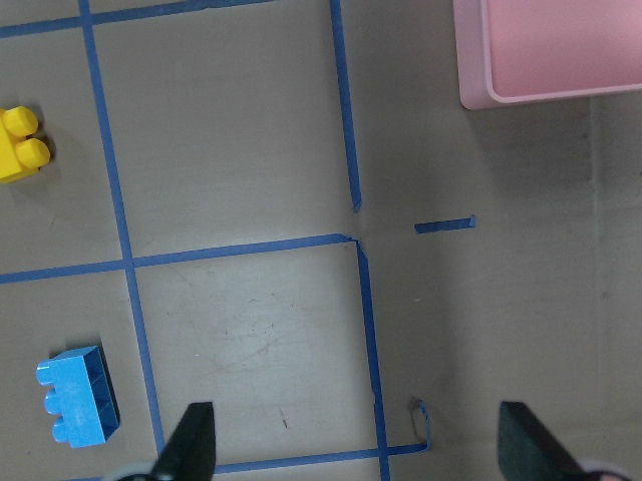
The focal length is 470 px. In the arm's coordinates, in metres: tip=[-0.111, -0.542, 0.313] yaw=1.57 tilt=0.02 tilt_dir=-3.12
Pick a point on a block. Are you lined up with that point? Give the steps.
Block: pixel (81, 398)
Spot straight below the gripper: (338, 269)
Gap right in the picture ≈ -0.260 m
Gap up in the picture ≈ -0.121 m
Picture right, in the arm's axes = (cos(yaw), sin(yaw)) = (cos(1.57), sin(1.57)) = (0.001, 1.000)
Picture up, in the arm's axes = (-sin(yaw), cos(yaw)) = (-1.000, 0.001)
Move = gap right * picture right + gap up * picture up = -0.260 * (0.001, 1.000) + (-0.121) * (-1.000, 0.001) = (0.121, -0.260) m
Goal = tip + move = (-0.111, -0.542) + (0.121, -0.260) = (0.010, -0.802) m
Length of the move = sqrt(0.121^2 + (-0.260)^2) = 0.287 m
Lined up (within 0.02 m)? 0.287 >= 0.02, so no
